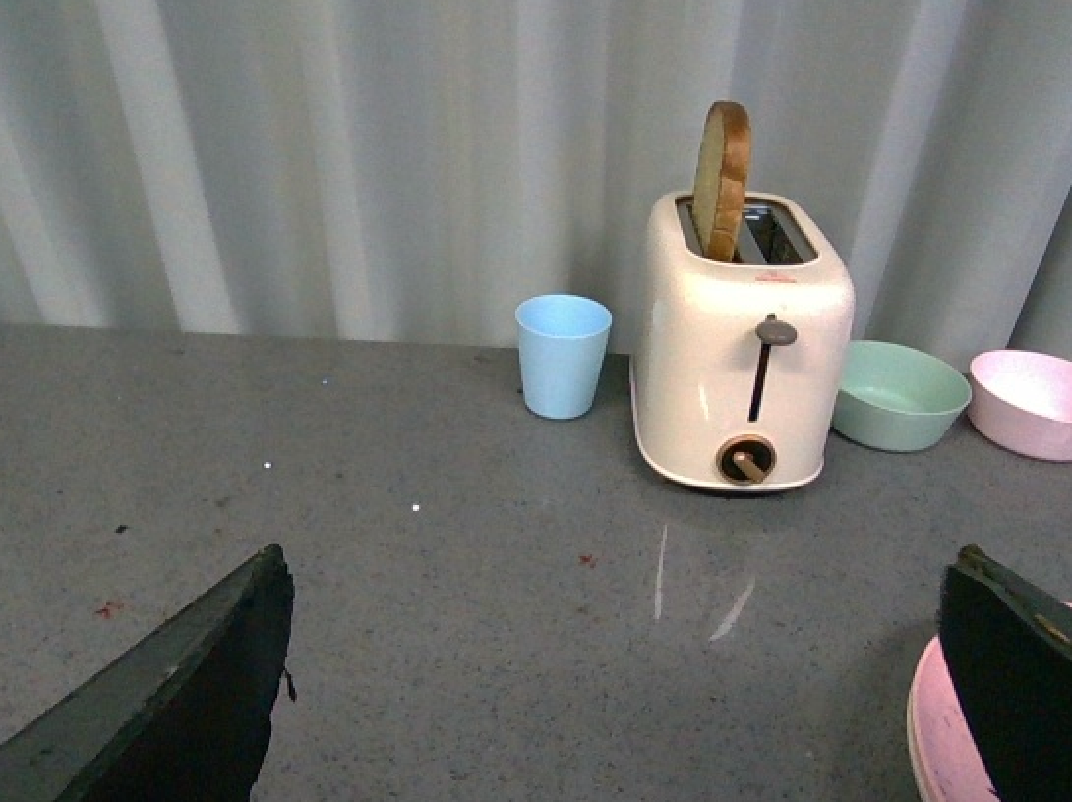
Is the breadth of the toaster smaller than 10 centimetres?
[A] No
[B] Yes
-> [A]
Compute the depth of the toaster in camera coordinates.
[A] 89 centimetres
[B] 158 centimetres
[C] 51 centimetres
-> [C]
